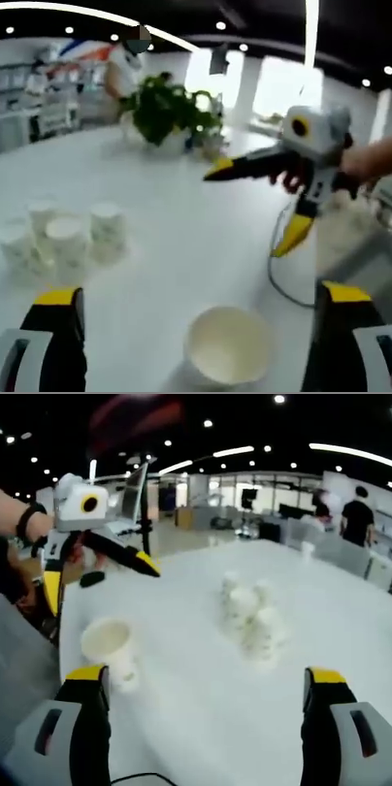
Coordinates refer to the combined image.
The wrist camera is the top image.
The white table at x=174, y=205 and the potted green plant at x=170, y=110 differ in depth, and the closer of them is the white table.
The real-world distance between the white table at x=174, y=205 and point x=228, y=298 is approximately 0.261 m.
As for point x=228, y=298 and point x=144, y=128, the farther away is point x=144, y=128.
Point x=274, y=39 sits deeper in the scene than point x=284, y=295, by 3.002 m.
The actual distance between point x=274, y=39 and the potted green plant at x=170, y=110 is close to 4.438 m.
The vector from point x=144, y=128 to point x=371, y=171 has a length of 0.699 m.
